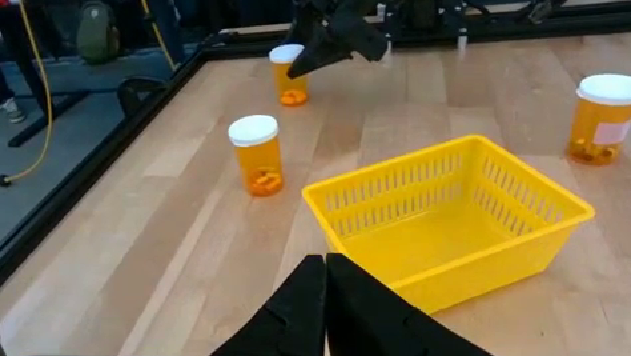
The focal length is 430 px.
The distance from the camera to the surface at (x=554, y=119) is 46.7 centimetres.
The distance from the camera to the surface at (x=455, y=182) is 36.0 centimetres.
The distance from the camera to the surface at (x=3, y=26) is 230.6 centimetres.
